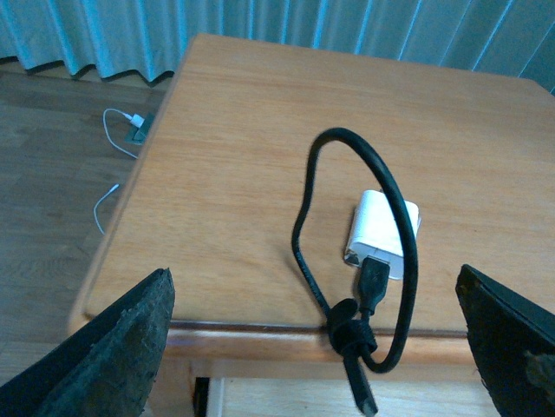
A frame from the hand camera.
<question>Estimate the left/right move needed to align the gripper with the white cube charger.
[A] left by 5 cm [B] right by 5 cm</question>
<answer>B</answer>
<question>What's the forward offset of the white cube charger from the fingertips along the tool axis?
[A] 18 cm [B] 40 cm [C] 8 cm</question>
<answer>C</answer>
